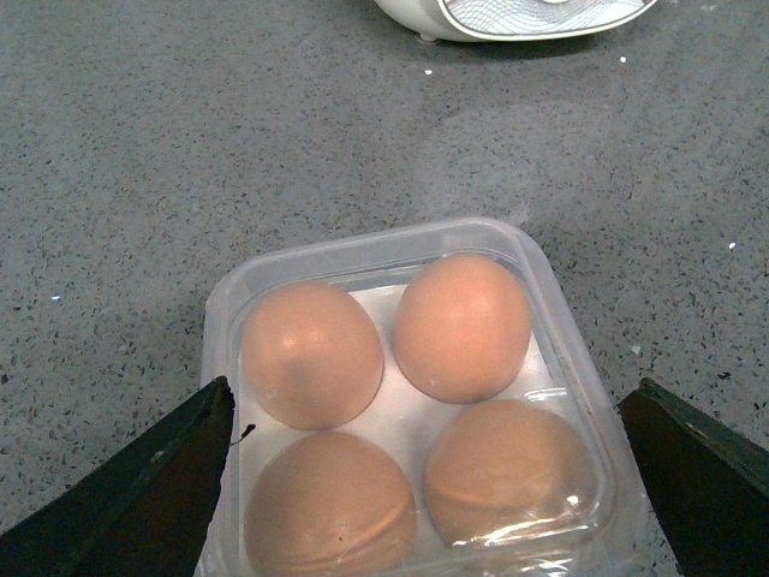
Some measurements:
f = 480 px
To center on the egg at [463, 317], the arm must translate right.
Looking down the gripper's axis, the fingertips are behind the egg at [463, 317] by 1.3 inches.
